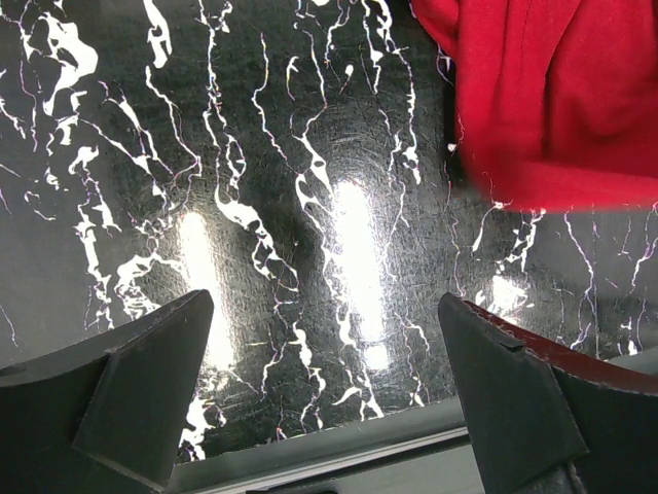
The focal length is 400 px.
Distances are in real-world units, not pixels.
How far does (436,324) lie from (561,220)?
127mm

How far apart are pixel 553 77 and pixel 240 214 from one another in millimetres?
235

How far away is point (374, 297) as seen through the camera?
0.297 m

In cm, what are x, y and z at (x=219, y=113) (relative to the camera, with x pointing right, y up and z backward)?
(-7.3, 9.0, -26.1)

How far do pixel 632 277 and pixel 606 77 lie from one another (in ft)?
0.533

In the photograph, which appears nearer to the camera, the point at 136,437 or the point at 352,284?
the point at 136,437

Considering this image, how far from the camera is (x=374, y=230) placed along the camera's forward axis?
28.9 cm

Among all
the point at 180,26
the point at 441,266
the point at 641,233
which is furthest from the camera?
the point at 641,233

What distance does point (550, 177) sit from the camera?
10.10 inches

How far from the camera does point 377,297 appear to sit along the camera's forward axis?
11.71 inches

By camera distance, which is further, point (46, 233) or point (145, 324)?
point (46, 233)

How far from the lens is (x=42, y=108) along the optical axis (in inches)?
9.66

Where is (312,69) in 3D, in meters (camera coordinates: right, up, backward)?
(-0.012, 0.121, -0.265)

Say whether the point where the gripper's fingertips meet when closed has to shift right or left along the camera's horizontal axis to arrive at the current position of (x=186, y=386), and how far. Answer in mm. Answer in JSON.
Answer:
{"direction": "left", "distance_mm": 43}

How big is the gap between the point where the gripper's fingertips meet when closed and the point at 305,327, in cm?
14.9

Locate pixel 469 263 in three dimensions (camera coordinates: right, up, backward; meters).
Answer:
(0.105, -0.010, -0.304)

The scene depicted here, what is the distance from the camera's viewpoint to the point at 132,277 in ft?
0.883

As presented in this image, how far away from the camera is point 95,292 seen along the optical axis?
0.267 metres

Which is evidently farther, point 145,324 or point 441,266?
point 441,266

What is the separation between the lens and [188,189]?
26.6cm

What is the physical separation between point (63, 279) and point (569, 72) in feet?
1.210

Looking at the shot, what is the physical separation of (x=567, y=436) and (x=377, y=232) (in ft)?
0.731

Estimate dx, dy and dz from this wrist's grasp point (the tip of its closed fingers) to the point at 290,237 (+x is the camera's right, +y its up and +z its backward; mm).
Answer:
(-26, 29, -132)

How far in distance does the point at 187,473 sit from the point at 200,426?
1.80 inches

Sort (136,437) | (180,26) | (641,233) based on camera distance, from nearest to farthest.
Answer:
1. (136,437)
2. (180,26)
3. (641,233)

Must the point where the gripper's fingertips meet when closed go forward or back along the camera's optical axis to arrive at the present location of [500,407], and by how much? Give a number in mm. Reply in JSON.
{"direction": "back", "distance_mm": 50}

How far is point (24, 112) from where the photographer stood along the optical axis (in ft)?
0.802
